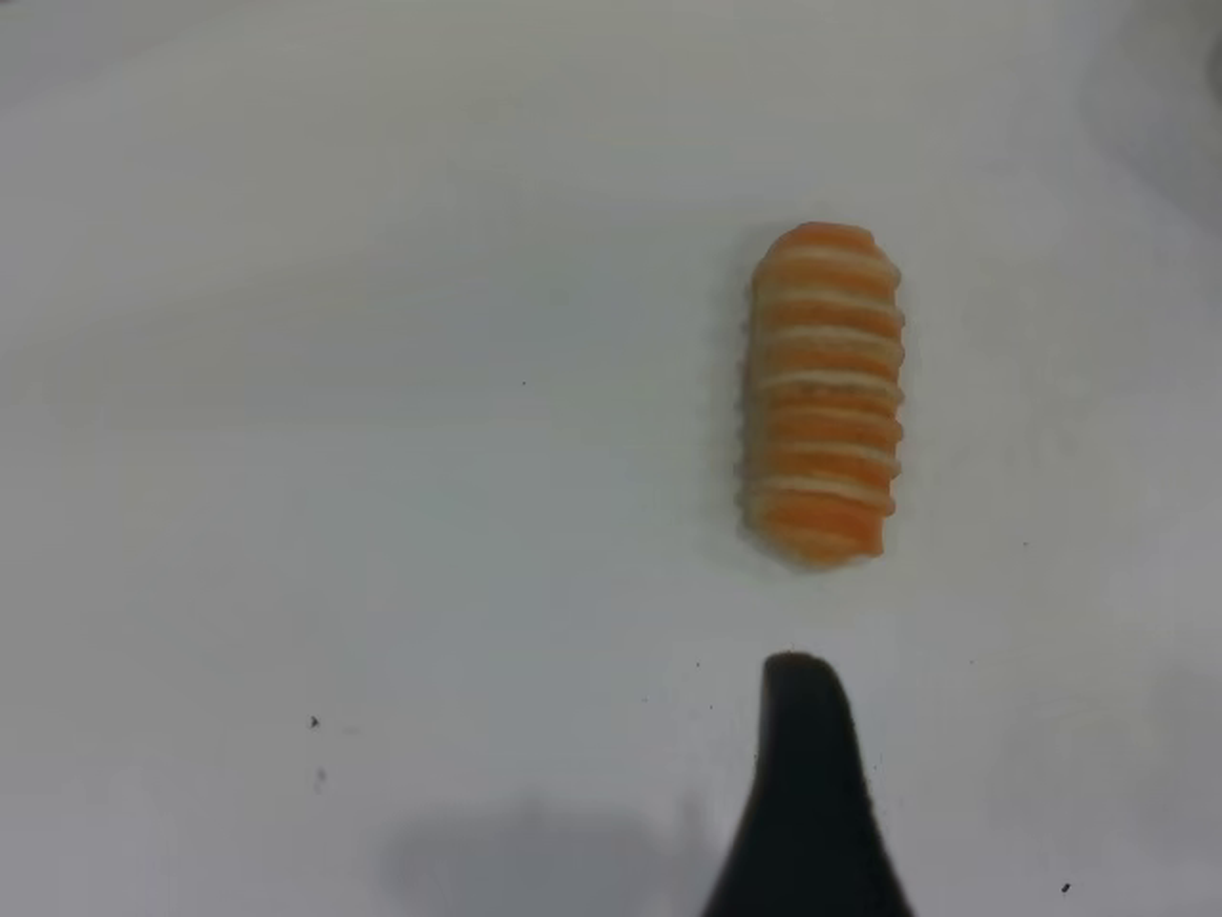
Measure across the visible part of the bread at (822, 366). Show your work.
Actual size ≈ 14.8 cm
Endpoints: (818, 566), (826, 224)
Apparent size = √((826 − 818)² + (566 − 224)²) = 342 px
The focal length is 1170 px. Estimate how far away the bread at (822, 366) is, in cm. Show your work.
Depth = focal length × actual size ÷ apparent size = 1170 × 14.8 ÷ 342 = 50.6 cm
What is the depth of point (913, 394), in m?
0.510
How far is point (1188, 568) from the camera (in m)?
0.490
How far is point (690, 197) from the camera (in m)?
0.536
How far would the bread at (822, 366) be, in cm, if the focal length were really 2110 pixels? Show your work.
Depth = focal length × actual size ÷ apparent size = 2110 × 14.8 ÷ 342 = 91.3 cm
